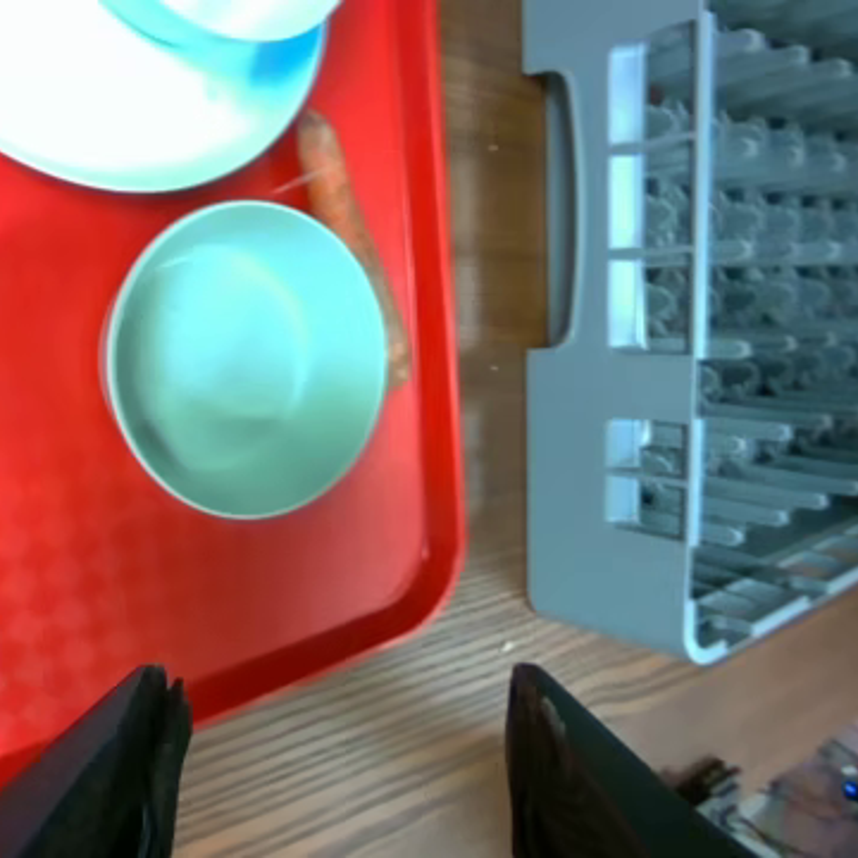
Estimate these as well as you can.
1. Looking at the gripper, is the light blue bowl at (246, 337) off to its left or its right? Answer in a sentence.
Pretty sure it's left.
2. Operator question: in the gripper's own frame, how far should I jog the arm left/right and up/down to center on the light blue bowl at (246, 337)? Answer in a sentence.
Move 4.4 cm to the left and 4.0 cm down.
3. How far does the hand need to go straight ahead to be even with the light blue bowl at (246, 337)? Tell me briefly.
Roughly 25.1 cm ahead of the tips.
